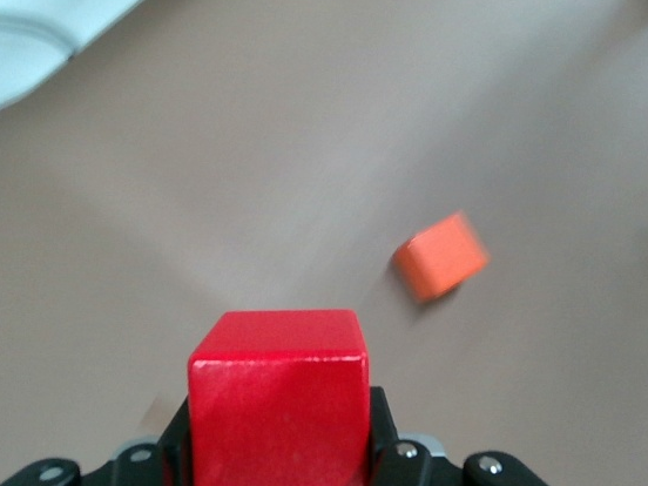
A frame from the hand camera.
straight-line distance the spot at (x=465, y=332) to the red block at (x=277, y=410)	0.32 m
